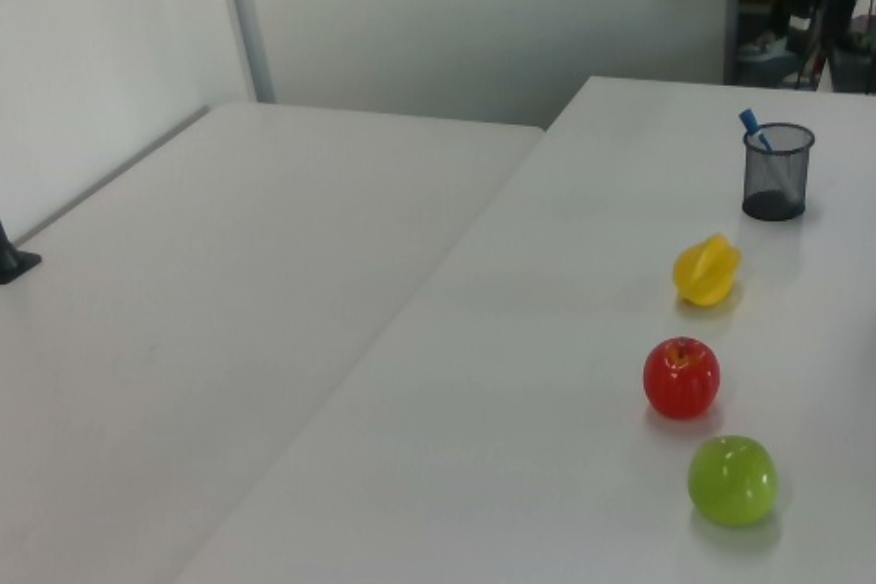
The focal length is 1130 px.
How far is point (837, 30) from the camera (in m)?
1.188
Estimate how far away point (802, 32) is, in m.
1.109
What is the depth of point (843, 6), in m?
1.174
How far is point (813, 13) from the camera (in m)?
1.096
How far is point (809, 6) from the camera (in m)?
1.081
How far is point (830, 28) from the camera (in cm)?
119.3
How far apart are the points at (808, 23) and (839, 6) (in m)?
0.094
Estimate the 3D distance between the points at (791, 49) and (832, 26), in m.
0.093
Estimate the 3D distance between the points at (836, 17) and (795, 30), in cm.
10.0
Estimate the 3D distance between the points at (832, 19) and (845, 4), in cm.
2.1
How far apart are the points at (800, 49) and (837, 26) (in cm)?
9.3
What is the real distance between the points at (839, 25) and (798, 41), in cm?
10.0
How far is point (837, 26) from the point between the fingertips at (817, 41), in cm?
4.4
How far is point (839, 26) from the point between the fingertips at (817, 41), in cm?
4.4
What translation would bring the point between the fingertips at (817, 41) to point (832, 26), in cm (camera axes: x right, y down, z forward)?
2.3, -2.4, 2.9
